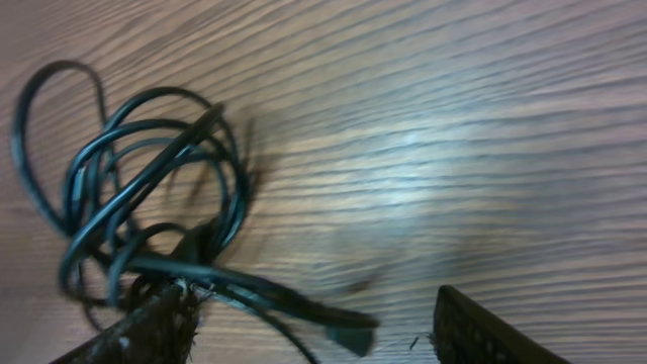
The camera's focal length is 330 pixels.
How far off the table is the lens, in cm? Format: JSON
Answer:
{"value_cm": 18.1}
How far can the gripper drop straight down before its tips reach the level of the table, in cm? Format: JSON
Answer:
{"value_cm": 9.0}
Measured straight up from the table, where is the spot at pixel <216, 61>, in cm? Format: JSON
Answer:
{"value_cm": 0.0}
